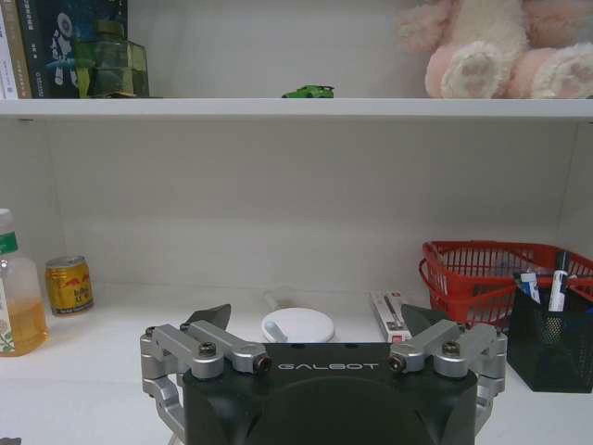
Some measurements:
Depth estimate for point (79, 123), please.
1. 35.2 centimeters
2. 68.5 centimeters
2.
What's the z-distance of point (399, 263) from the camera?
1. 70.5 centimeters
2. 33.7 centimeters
1.
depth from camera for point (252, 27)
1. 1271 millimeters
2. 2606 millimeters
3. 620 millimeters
3.
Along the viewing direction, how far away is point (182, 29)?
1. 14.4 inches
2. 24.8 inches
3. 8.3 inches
2.
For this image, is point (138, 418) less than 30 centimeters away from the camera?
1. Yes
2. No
2.
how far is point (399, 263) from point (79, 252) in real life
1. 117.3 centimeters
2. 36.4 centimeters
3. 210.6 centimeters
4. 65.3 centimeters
4.
